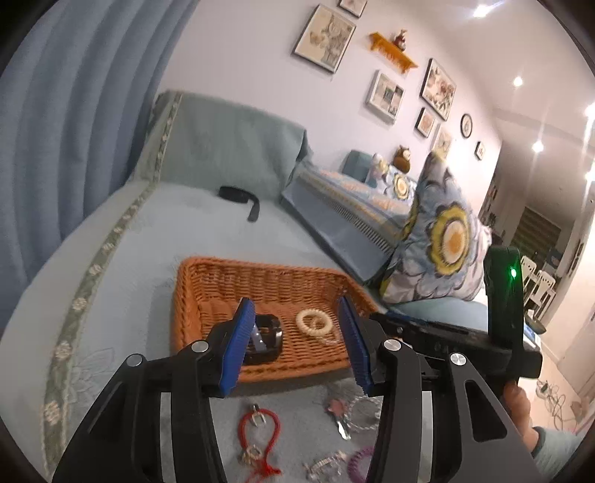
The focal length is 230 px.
the black strap @ (242, 198) to the grey-green pillow @ (230, 148) straight line = 10.5 inches.
camera depth of the surface at (176, 202) = 27.1 inches.
farther from camera (the grey-green pillow @ (230, 148) vs the orange wicker basket @ (208, 282)) = The grey-green pillow.
the surface at (454, 365) or the surface at (319, 204) nearer camera = The surface at (454, 365).
camera range to the black strap @ (242, 198) = 38.0 inches.
depth at the surface at (219, 145) = 37.6 inches.
